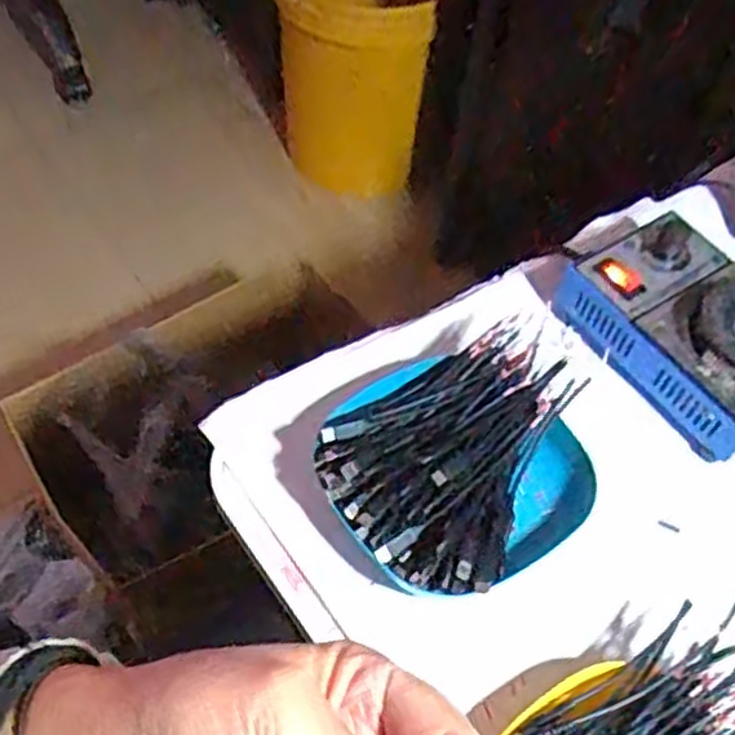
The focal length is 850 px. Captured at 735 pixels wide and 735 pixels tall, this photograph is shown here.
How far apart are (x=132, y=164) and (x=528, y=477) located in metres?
1.34

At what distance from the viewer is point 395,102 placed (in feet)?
4.54

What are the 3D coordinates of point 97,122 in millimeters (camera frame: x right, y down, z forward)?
(-478, -412, 1588)

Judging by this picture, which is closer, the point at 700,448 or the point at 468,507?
the point at 468,507

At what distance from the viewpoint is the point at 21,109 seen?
155.4 centimetres

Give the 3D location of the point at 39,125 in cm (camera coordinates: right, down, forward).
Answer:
(-57.9, -40.6, 157.6)

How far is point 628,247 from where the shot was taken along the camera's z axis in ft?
1.90

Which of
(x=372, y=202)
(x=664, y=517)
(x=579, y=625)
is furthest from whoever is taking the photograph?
(x=372, y=202)

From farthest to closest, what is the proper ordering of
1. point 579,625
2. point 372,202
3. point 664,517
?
point 372,202 → point 664,517 → point 579,625

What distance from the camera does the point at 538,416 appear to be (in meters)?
0.50

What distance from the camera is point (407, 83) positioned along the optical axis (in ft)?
4.45

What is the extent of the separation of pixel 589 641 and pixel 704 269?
24.7 centimetres

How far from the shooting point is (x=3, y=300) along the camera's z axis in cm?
175.6

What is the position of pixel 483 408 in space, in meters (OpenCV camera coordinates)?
(0.065, 0.027, 0.496)

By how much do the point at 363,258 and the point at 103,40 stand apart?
556 millimetres

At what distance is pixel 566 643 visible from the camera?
0.45 meters

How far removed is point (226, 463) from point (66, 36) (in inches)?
48.72

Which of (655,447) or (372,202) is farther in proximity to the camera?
(372,202)

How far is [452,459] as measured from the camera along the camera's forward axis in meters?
0.48

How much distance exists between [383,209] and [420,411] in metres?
1.06

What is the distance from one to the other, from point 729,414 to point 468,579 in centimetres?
18.9

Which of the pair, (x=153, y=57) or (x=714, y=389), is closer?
(x=714, y=389)

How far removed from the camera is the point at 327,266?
158.1cm
